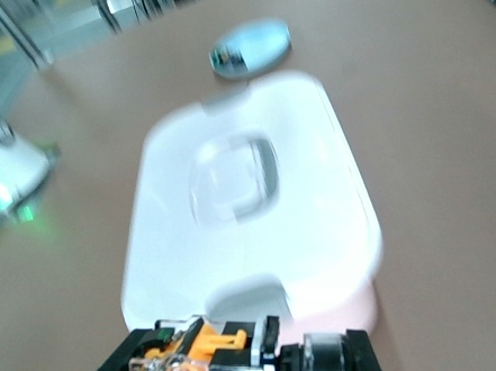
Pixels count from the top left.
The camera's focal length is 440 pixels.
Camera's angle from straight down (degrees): 49°
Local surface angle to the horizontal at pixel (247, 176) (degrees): 0°
